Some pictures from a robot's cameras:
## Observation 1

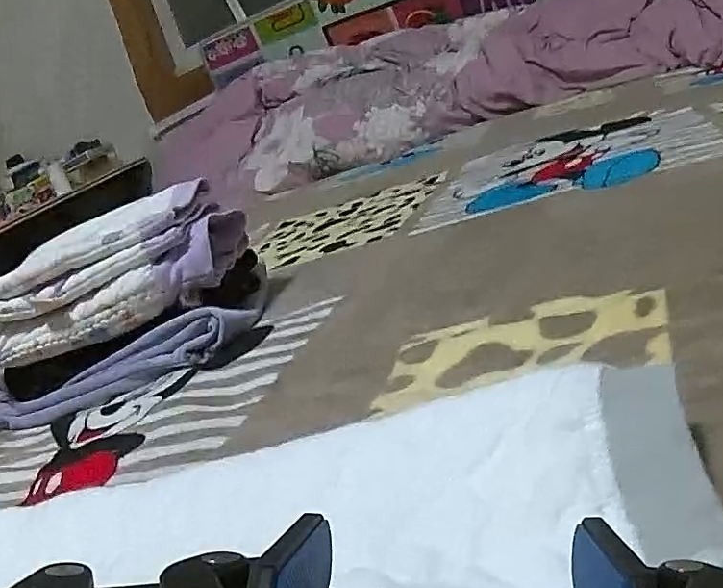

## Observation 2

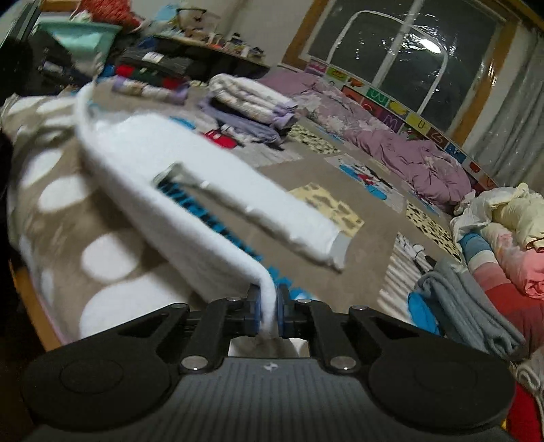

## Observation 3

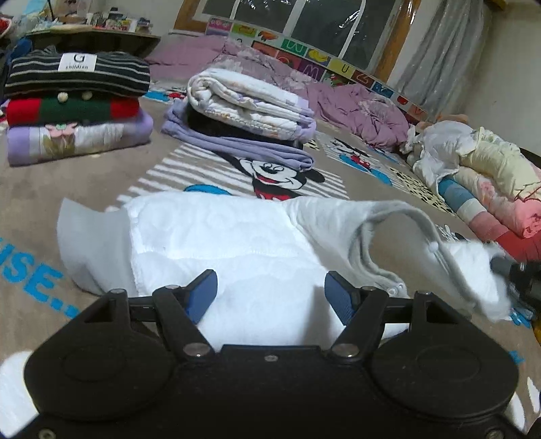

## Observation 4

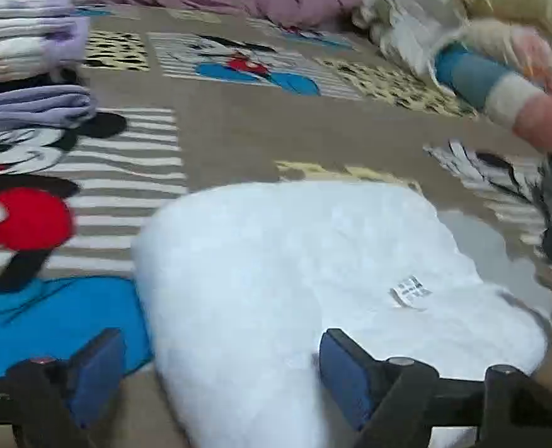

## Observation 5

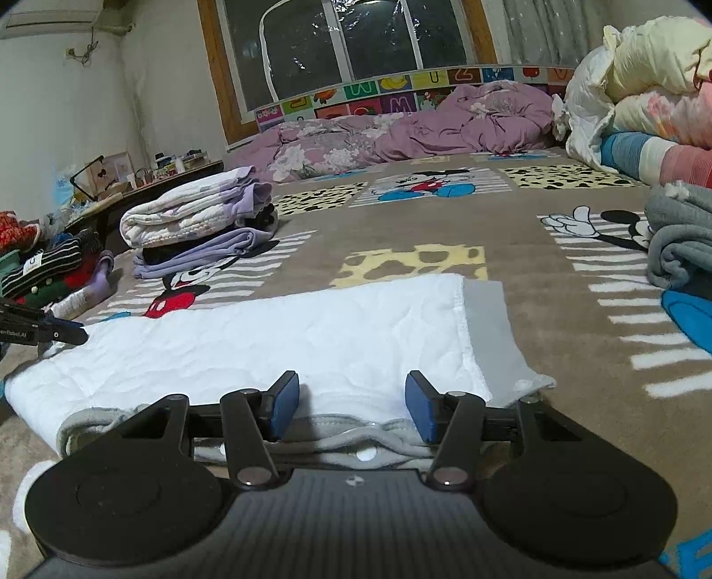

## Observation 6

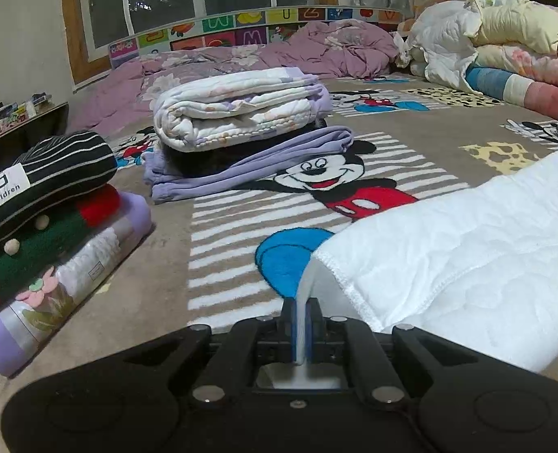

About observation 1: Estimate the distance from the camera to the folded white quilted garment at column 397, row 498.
approximately 8.3 in
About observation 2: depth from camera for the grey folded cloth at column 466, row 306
approximately 12.0 in
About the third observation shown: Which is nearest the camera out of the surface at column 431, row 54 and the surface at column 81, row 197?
the surface at column 81, row 197
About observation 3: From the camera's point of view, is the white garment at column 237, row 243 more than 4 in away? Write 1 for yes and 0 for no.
1
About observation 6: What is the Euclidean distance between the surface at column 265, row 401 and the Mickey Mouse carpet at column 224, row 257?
approximately 7.3 in
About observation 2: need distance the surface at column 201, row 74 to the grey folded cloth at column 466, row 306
approximately 98.4 in
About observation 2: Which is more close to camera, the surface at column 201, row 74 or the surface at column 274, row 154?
the surface at column 274, row 154
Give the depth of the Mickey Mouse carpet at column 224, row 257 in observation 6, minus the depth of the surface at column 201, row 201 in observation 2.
-3.0 in
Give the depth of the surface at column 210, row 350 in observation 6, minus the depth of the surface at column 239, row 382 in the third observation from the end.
-2.4 in
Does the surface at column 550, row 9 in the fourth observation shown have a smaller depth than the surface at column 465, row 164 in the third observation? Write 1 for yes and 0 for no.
1
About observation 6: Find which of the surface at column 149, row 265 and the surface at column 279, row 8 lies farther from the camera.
the surface at column 279, row 8
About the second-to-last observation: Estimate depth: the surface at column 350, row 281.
approximately 11.8 in
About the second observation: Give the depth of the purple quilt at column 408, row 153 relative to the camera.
approximately 51.9 in
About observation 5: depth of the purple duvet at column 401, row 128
approximately 48.3 in
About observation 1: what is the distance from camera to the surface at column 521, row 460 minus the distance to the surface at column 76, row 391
approximately -13.3 in
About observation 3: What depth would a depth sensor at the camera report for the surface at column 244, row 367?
approximately 2.1 in
